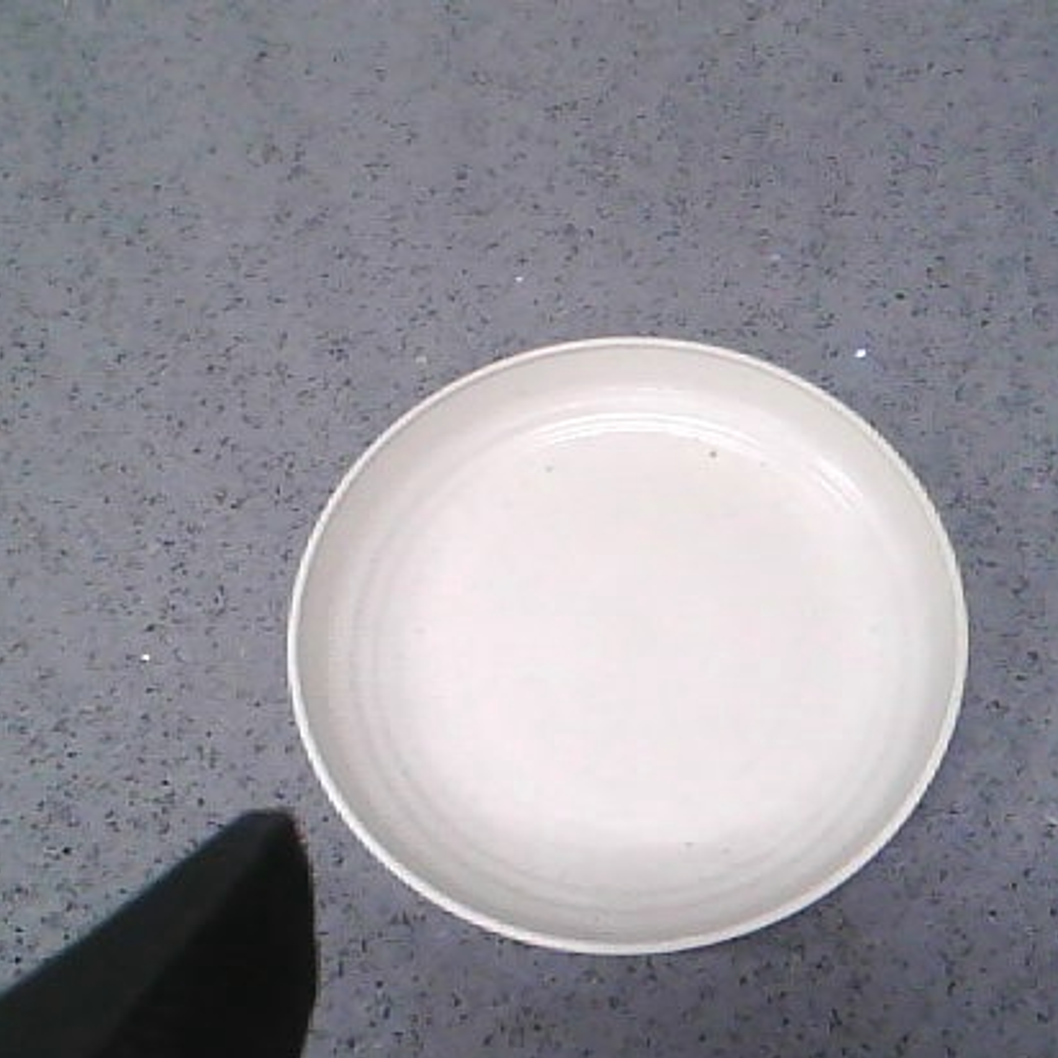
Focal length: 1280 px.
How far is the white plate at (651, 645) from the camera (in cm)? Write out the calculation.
Physical size ≈ 19.1 cm
Endpoints: (291, 645), (966, 645)
Apparent size = 966 - 291 = 675 px
Distance from the camera = focal length · physical size / apparent size = 1280 · 19.1 / 675 = 36.2 cm
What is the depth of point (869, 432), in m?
0.399
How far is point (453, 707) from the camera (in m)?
0.374
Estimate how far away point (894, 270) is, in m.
0.468
